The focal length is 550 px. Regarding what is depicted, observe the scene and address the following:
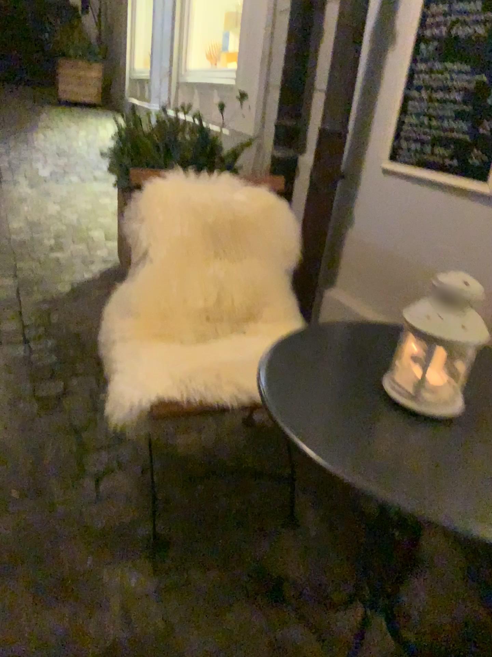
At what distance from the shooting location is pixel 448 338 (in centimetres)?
76

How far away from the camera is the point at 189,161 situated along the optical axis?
7.92ft

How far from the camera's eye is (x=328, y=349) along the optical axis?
0.94 m

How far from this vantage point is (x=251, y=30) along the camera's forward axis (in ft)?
9.12

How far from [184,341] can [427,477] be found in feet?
3.09

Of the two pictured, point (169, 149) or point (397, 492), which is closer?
point (397, 492)

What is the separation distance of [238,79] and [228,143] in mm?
730

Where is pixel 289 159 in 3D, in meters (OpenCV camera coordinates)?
(0.19, -0.70, 2.34)

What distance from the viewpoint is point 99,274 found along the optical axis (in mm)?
2748

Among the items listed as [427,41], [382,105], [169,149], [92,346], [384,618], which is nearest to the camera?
[384,618]

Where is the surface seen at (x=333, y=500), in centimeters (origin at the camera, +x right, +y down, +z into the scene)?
(26, 53, 161)

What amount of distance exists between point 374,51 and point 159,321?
121cm

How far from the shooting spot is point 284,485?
1.68 m

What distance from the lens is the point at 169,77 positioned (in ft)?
15.3

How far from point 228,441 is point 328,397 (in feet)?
3.33

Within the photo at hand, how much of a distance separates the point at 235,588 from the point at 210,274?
817 mm

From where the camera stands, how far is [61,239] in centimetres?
315

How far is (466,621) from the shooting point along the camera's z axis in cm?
128

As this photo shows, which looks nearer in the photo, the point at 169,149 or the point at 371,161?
the point at 371,161

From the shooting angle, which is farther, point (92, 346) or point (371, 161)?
point (92, 346)

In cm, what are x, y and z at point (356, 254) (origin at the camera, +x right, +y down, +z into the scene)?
(42, -26, 208)

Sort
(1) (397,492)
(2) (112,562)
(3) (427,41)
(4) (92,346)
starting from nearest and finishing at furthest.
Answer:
(1) (397,492) < (2) (112,562) < (3) (427,41) < (4) (92,346)

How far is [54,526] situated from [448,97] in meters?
1.66
